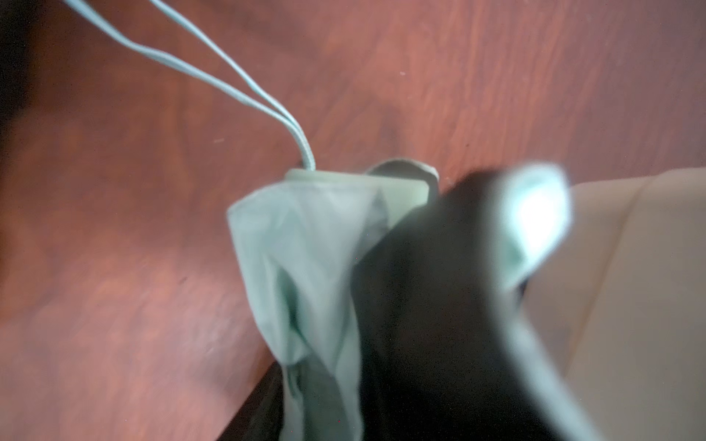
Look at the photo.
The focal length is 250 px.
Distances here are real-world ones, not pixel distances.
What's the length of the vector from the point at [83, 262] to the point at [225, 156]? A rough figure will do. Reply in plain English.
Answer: It comes to 8 cm.
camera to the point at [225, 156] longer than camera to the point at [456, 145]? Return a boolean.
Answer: false
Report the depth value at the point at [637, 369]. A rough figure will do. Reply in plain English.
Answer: Roughly 9 cm from the viewpoint.
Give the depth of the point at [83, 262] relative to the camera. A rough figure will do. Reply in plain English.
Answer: About 11 cm from the camera.
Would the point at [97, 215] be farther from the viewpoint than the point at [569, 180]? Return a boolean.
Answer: false
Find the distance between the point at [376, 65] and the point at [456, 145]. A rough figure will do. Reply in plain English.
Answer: Approximately 6 cm.
